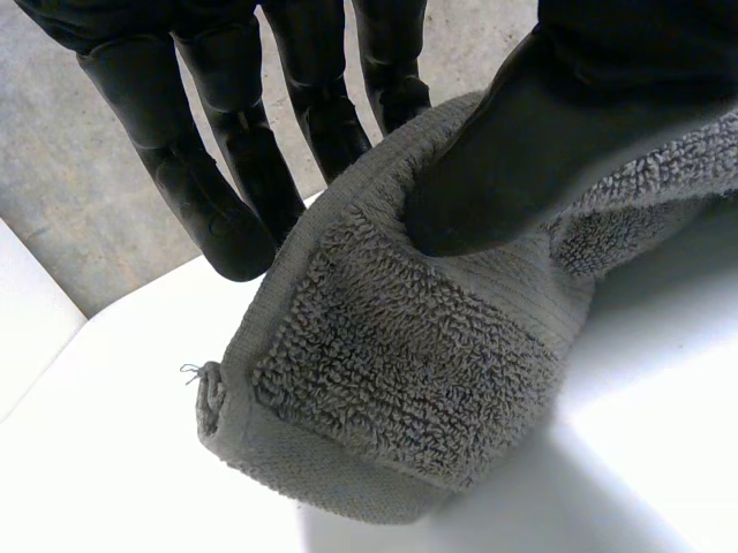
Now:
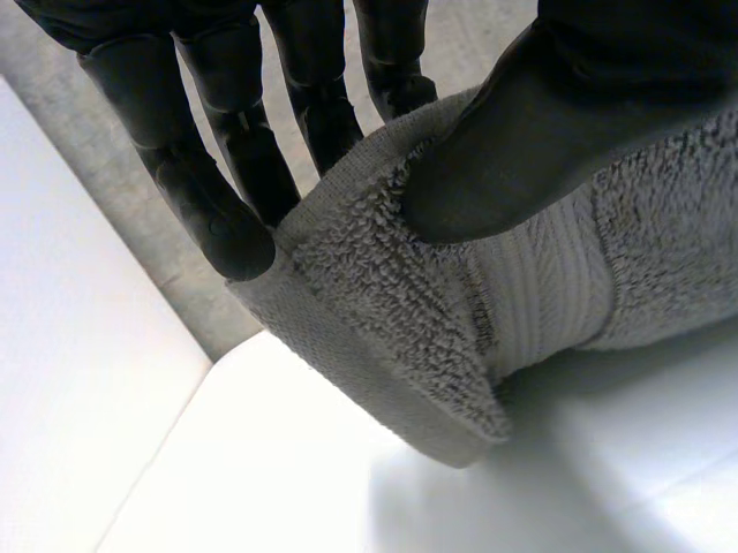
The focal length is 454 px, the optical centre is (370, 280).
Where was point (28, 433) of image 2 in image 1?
out of view
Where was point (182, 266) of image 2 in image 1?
[51, 219]
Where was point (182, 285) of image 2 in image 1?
[51, 238]
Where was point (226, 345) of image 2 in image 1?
[103, 300]
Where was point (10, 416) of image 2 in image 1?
out of view
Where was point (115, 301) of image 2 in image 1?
out of view
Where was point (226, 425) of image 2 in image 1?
[92, 375]
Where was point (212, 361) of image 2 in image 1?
[87, 316]
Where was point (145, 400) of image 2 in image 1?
[6, 354]
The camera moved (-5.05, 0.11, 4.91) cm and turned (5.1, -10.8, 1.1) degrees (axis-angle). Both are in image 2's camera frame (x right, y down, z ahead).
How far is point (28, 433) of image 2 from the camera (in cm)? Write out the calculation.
Same point in image 1: out of view, so can't triangulate
Depth by eye ≈ 37.8 cm
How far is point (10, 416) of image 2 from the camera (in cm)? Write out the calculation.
Same point in image 1: out of view, so can't triangulate
Depth by eye ≈ 37.3 cm
